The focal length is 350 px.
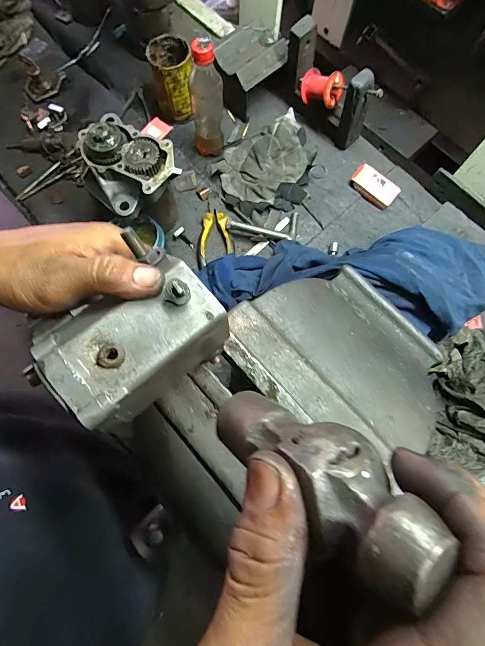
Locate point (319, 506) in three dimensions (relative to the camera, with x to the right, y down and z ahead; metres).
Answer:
(0.024, 0.057, 0.108)

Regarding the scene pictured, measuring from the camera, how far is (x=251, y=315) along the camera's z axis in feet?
0.983

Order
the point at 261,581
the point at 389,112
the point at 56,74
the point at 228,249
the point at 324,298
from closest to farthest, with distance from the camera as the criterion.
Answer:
the point at 261,581 → the point at 324,298 → the point at 228,249 → the point at 56,74 → the point at 389,112

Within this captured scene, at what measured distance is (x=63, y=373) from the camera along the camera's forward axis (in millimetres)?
198

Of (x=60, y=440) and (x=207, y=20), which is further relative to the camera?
(x=207, y=20)

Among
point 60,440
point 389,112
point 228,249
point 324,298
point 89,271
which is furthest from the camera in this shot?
point 389,112

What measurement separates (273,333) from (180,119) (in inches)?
22.81

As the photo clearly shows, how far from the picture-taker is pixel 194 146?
677mm

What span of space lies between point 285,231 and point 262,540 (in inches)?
22.50

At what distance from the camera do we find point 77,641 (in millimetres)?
276

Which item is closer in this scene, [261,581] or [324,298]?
[261,581]

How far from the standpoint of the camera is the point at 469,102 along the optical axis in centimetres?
149.1

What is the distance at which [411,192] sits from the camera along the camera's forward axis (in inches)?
26.14

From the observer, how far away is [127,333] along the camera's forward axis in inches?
8.24

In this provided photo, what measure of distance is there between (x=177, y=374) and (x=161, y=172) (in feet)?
1.112

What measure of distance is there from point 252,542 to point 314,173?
667 mm

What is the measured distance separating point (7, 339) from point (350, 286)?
1.502m

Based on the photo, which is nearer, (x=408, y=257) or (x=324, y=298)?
(x=324, y=298)

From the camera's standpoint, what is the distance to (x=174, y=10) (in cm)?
74.0

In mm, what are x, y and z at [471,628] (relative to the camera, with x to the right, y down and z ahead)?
(53, 70, 80)

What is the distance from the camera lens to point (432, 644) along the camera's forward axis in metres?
0.083

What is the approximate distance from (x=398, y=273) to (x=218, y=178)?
39.5 cm

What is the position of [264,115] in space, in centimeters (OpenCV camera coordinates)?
(4.4, -41.9, 70.6)
